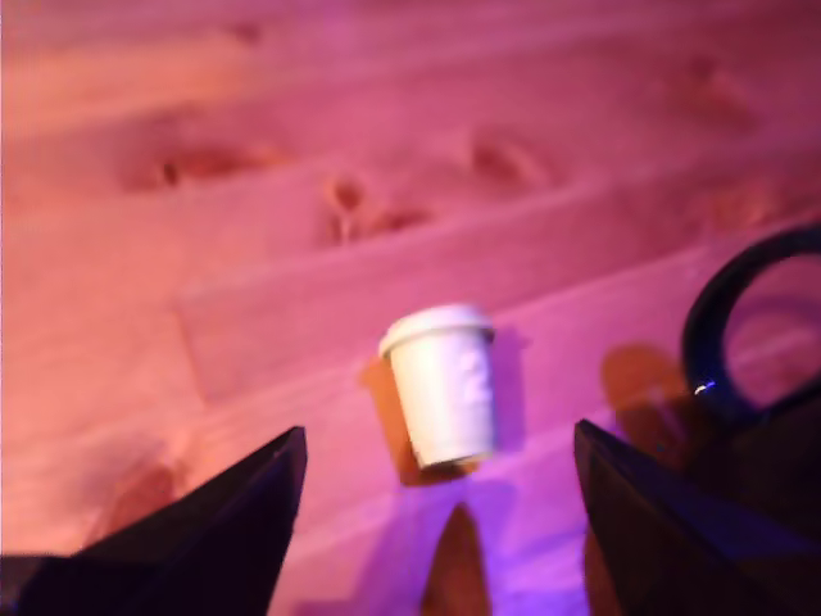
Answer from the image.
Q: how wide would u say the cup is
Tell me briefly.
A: Approximately 1.1 inches.
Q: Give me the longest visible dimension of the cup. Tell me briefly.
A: That's around 1.7 inches.
